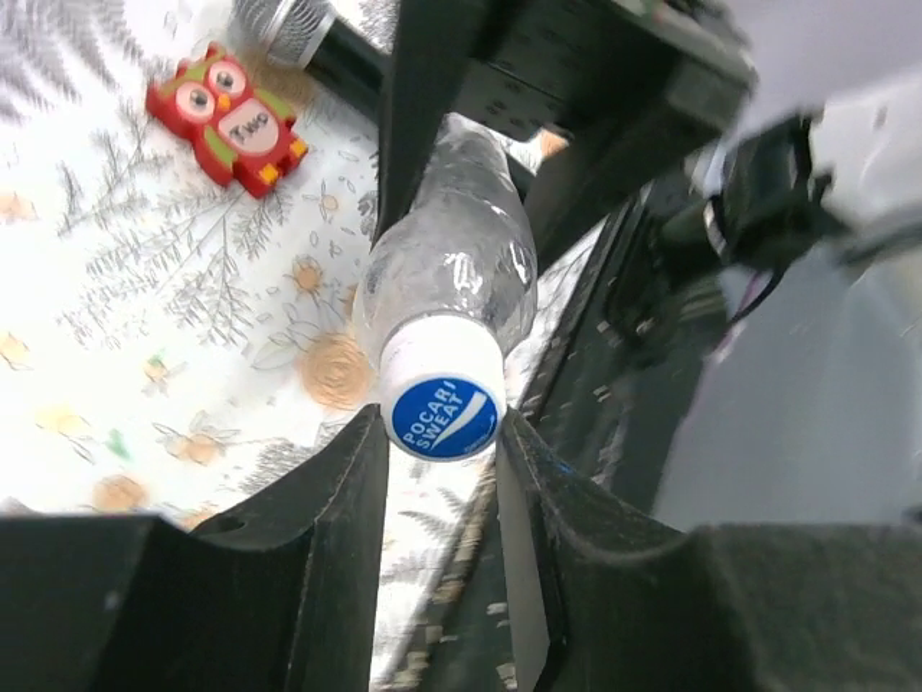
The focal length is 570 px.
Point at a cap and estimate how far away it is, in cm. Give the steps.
Location: (440, 374)
Edge pixels: (437, 314), (447, 460)
Size in pixels = √((447 - 437)² + (460 - 314)²) = 146 px
True size ≈ 3.5 cm
Distance = focal length · true size / size in pixels = 570 · 3.5 / 146 = 13.7 cm
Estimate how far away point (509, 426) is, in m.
0.129
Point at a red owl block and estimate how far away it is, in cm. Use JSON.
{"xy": [235, 123], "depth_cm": 28.2}
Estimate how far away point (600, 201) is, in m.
0.175
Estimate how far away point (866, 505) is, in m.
0.594
